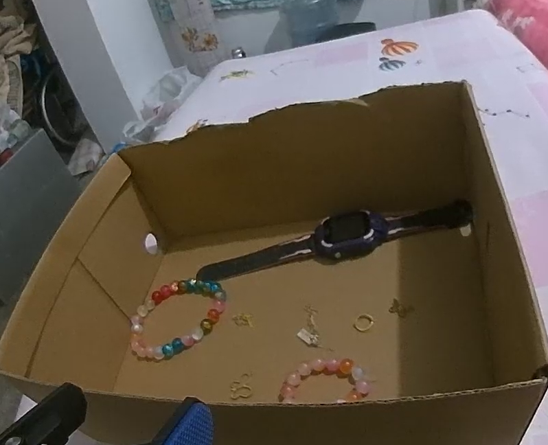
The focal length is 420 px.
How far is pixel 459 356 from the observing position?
230 millimetres

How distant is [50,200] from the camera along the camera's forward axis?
1482 millimetres

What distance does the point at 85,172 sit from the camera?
185.6 cm

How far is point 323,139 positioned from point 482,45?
0.407 metres

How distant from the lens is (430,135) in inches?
11.34

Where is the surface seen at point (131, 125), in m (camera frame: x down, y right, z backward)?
(-0.424, -0.627, -1.734)

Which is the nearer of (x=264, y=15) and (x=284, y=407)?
(x=284, y=407)

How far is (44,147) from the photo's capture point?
4.629 feet

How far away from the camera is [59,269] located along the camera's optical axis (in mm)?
286

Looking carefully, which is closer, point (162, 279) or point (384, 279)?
point (384, 279)

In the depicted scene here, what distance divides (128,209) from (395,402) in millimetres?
308

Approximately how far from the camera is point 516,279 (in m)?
0.145

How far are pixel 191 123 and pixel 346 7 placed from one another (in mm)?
1552

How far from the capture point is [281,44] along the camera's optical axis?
2008 millimetres

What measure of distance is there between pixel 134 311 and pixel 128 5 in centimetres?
182.6

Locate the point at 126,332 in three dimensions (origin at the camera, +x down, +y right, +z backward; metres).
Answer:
(0.088, -0.130, -0.343)
